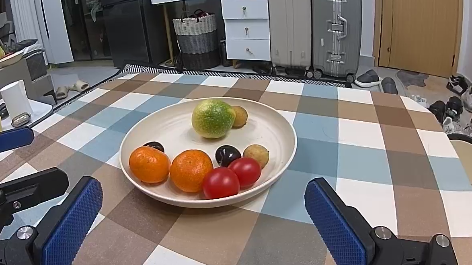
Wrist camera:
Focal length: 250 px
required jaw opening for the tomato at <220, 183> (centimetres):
3.1
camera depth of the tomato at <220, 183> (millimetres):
198
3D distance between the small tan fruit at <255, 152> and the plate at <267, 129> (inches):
3.1
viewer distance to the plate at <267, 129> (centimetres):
30.9
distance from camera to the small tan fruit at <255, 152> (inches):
9.4
